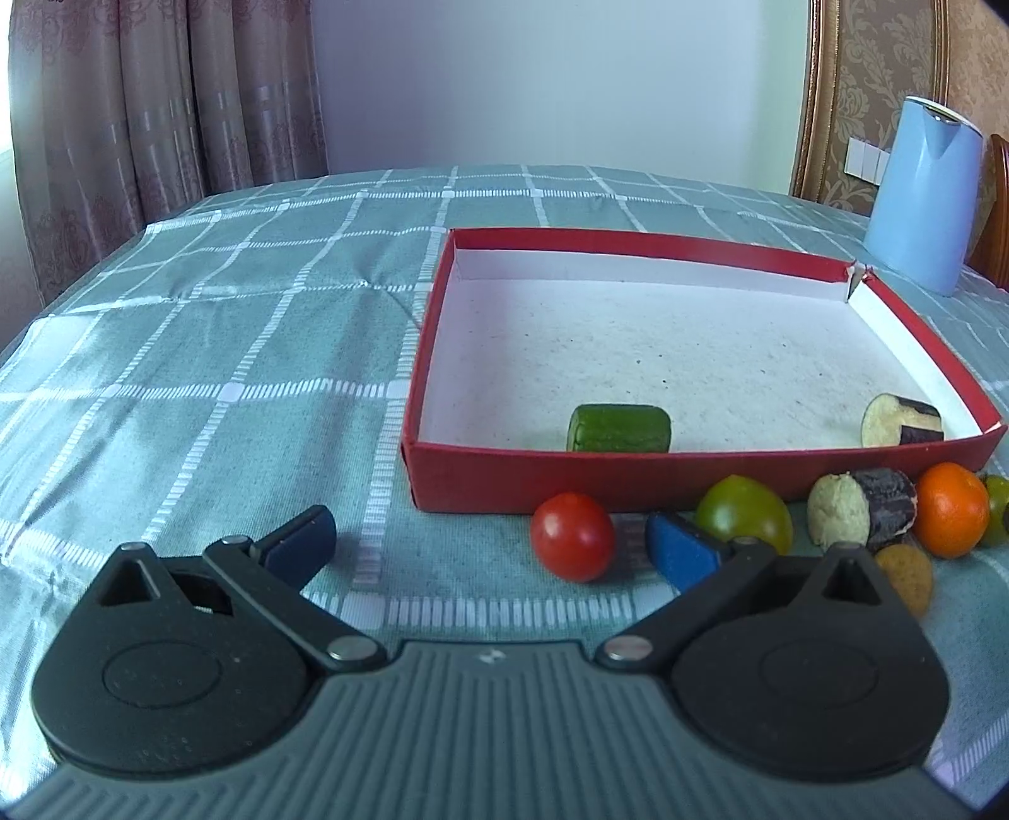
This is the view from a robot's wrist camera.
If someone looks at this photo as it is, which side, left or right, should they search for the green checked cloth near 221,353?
left
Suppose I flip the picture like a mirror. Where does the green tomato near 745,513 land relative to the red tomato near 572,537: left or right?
left
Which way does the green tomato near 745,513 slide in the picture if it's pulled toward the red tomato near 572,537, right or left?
left
